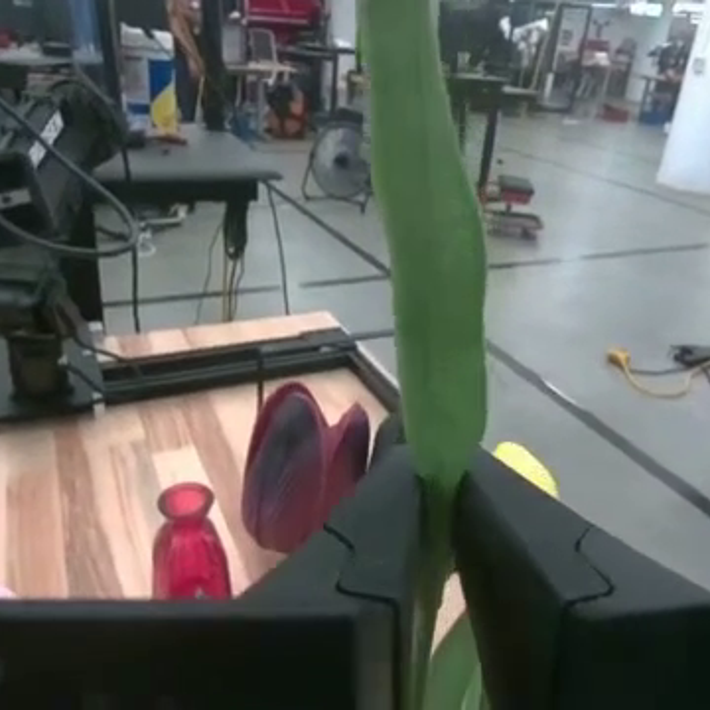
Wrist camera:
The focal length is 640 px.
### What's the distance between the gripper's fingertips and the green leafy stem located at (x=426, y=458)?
0.012 metres

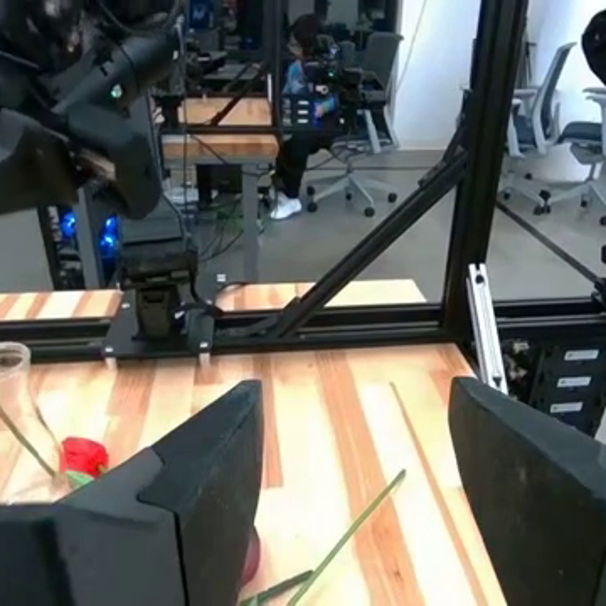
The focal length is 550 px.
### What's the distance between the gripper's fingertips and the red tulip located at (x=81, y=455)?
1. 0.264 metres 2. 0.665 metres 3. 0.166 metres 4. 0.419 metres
4

